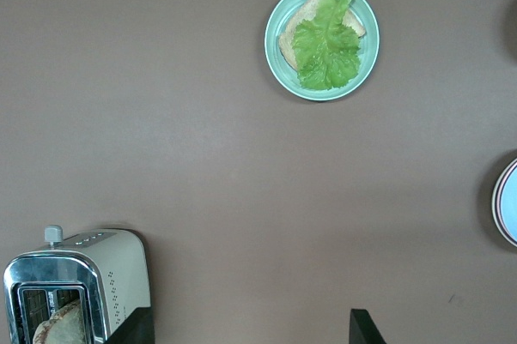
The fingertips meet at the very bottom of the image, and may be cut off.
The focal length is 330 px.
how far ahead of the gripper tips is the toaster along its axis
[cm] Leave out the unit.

32.0

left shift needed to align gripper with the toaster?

yes

